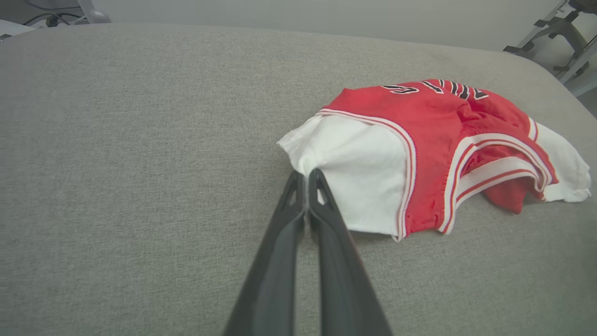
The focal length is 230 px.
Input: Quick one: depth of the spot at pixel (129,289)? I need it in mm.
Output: Roughly 153 mm.
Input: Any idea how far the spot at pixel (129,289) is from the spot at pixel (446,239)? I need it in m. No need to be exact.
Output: ~0.27 m
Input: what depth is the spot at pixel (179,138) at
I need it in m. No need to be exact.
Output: The spot at pixel (179,138) sits about 0.21 m away.
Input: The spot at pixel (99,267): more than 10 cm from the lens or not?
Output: Yes.
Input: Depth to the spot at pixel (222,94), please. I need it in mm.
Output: Roughly 250 mm from the viewpoint.
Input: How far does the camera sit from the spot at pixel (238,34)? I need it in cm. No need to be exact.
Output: Looks like 32 cm.
